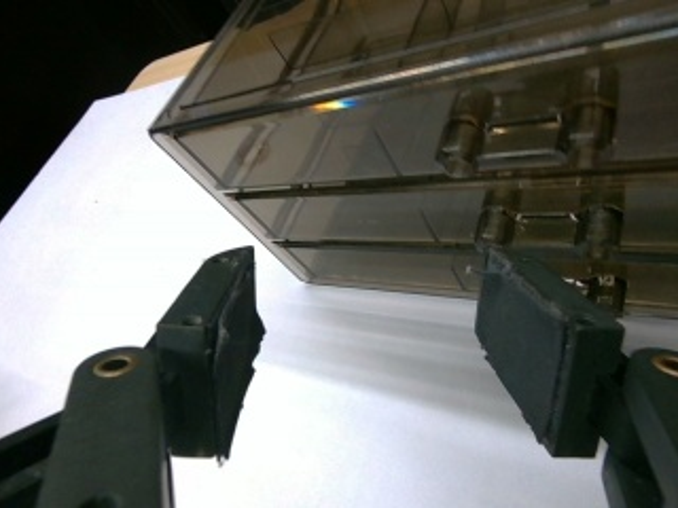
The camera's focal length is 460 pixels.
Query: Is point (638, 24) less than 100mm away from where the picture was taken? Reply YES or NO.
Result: YES
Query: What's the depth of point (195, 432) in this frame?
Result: The camera sees point (195, 432) at a depth of 70mm.
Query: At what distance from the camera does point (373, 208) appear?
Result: The range from the camera to point (373, 208) is 149mm.
